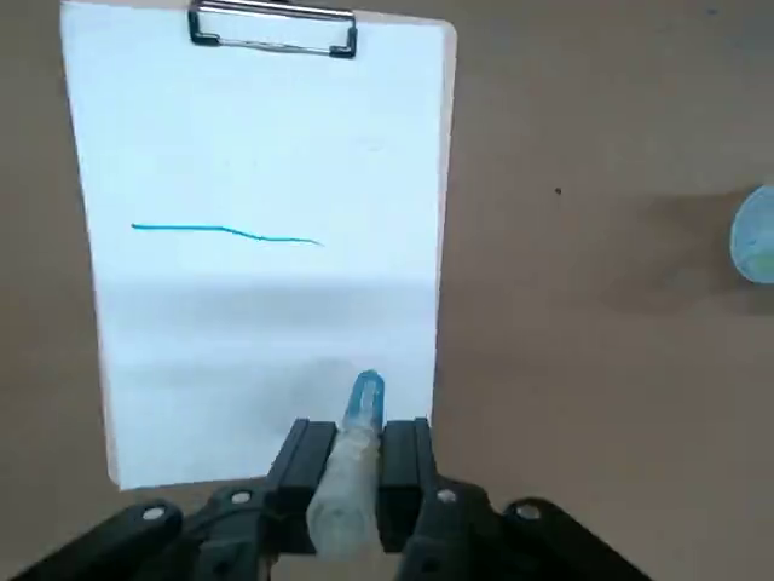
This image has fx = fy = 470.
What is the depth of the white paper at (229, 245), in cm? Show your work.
True span: about 22.0 cm
Edges: (90, 245), (442, 245)
Span in pixels = 442 - 90 = 352 px
Distance = focal length * true span / span in pixels = 470 * 22.0 / 352 = 29.4 cm
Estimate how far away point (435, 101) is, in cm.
29.9
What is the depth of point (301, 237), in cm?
30.2
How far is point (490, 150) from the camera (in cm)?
31.5
